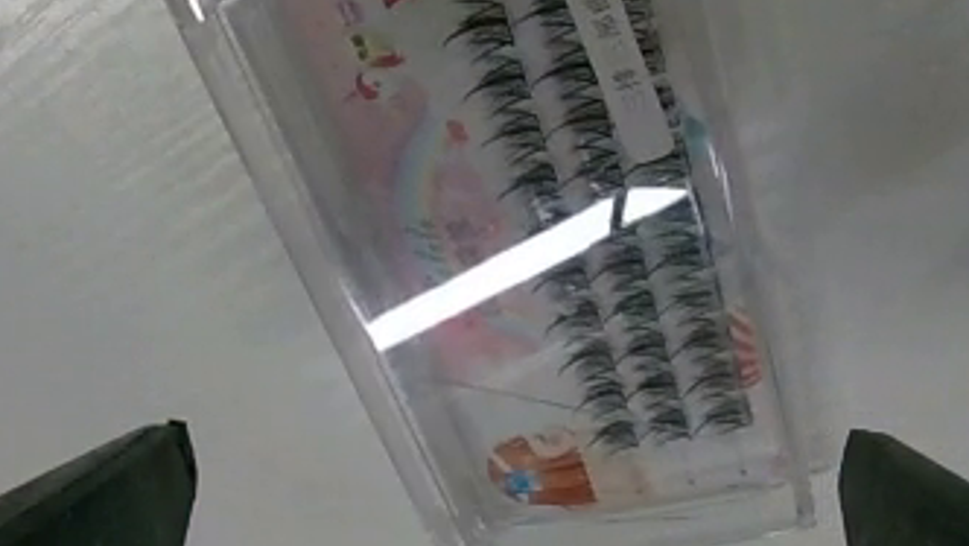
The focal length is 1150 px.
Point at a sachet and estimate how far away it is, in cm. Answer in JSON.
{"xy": [500, 217], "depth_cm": 16.7}
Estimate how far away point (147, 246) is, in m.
0.172
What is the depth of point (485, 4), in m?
0.147
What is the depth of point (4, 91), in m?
0.158
